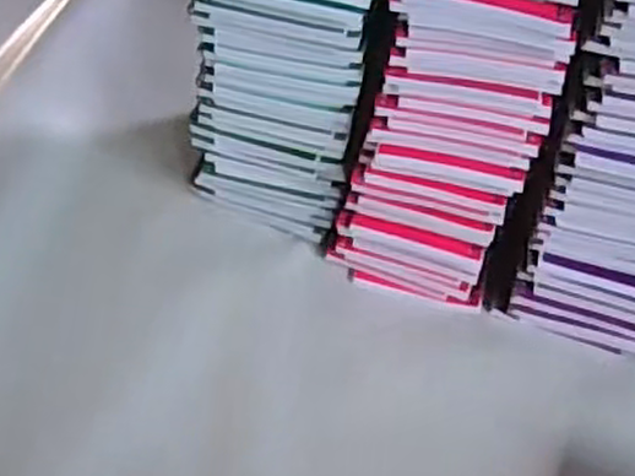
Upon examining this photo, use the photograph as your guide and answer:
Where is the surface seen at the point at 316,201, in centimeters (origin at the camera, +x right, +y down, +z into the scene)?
(0.0, -2.3, 56.9)

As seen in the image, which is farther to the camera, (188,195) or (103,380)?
(188,195)

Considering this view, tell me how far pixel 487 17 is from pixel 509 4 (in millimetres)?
12

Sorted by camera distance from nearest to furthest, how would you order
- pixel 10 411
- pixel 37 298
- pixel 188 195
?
pixel 10 411
pixel 37 298
pixel 188 195

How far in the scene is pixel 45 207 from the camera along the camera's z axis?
58.3cm

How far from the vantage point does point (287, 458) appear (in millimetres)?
501

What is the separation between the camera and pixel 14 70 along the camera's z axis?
2.253 ft

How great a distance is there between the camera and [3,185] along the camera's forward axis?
59.2 cm

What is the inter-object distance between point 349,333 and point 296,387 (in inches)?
1.95

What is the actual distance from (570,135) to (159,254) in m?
0.263

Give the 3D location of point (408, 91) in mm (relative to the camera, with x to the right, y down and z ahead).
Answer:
(48, -78, 469)

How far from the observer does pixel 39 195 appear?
1.936 ft

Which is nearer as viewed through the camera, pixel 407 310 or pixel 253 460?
pixel 253 460

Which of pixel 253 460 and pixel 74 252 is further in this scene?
pixel 74 252

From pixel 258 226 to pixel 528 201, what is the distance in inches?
7.18

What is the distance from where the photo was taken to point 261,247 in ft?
1.933

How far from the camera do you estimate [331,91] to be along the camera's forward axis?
49.6 centimetres

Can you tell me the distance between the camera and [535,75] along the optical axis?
44.6 cm

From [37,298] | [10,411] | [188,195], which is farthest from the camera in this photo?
[188,195]

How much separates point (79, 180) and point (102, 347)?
0.137 meters

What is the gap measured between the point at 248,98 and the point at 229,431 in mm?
185

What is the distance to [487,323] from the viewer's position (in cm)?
56.5

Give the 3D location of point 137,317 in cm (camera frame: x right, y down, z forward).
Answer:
(-10.6, 4.5, 54.1)
